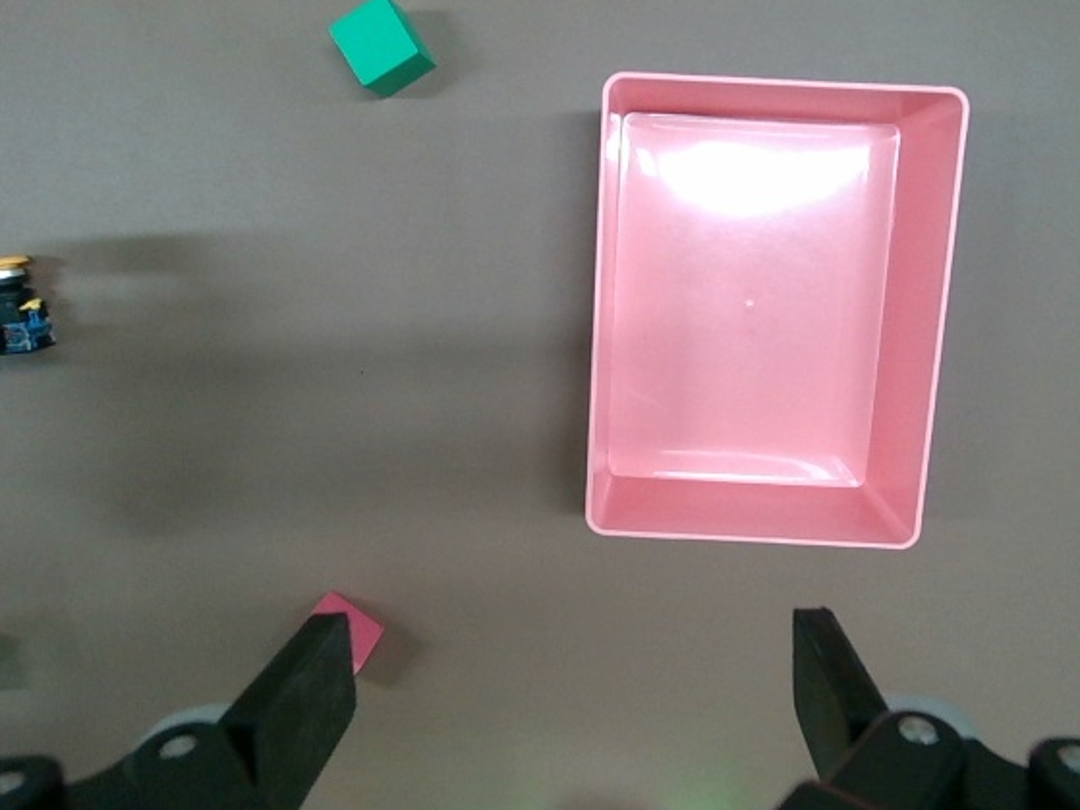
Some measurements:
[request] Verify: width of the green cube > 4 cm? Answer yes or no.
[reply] Yes.
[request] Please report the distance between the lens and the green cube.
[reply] 53.6 cm.
